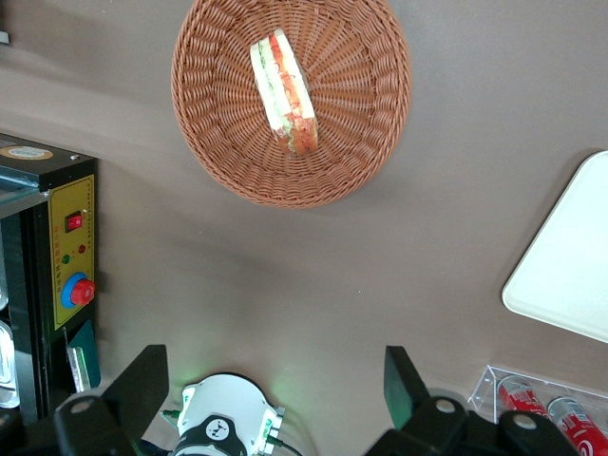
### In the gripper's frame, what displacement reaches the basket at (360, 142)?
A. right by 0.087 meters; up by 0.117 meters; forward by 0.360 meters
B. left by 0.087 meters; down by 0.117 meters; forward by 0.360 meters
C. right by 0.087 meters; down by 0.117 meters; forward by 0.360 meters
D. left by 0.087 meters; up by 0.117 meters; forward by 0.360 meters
A

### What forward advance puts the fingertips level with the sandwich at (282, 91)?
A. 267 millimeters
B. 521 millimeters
A

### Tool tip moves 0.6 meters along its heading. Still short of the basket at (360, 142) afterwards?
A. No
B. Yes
A

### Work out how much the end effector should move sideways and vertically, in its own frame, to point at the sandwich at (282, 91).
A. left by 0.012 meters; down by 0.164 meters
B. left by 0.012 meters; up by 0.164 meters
B

